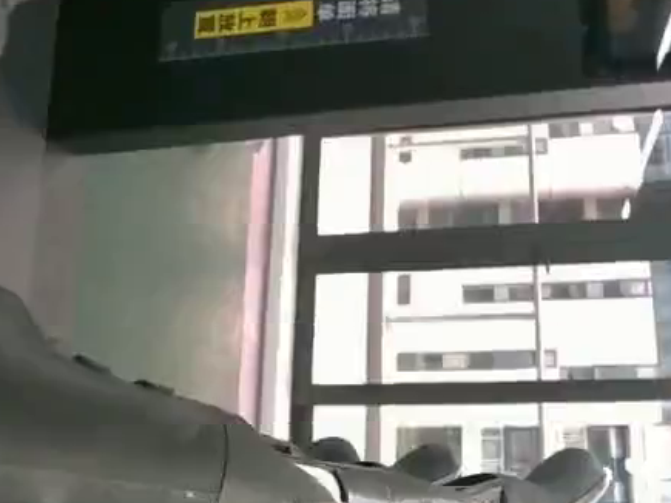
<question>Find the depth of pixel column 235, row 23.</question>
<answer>51 centimeters</answer>
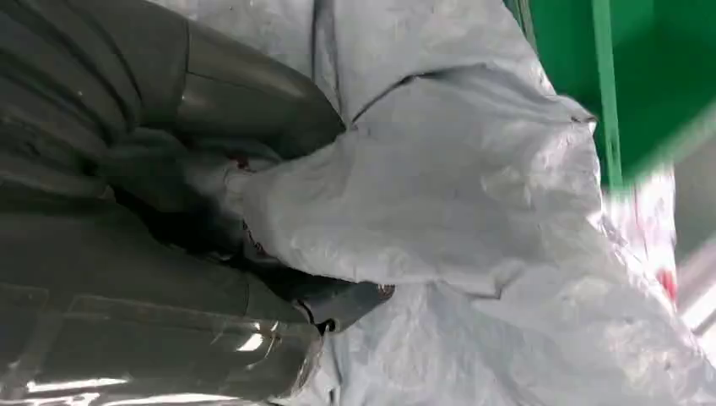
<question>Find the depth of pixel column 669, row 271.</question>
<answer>51 centimeters</answer>
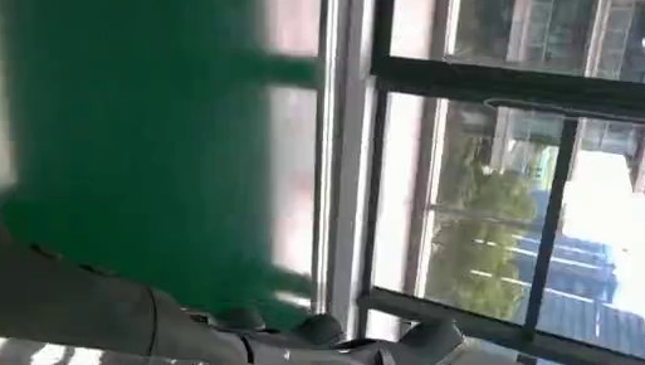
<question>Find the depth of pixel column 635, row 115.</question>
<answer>238 centimeters</answer>
